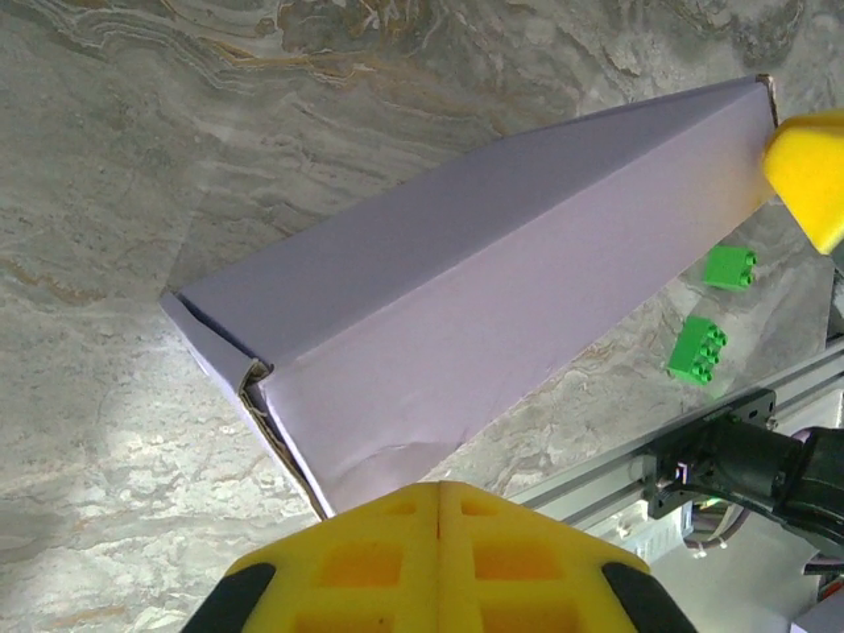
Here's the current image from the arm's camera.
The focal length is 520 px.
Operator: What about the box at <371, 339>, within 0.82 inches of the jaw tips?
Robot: No
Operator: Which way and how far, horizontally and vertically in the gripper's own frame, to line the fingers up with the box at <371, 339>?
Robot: Left 0.5 inches / up 0.8 inches
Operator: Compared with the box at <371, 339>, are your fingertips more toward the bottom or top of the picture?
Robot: Bottom
